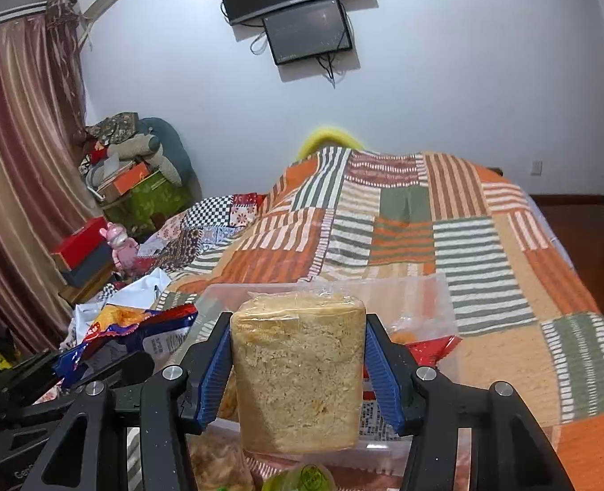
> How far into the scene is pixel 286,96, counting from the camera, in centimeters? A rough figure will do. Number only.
132
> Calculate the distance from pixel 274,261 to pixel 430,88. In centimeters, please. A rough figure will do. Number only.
125
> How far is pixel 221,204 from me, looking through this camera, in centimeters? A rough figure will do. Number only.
102
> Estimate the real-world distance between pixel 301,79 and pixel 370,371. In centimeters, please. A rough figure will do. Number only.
147
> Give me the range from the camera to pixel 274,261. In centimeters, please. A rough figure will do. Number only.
48
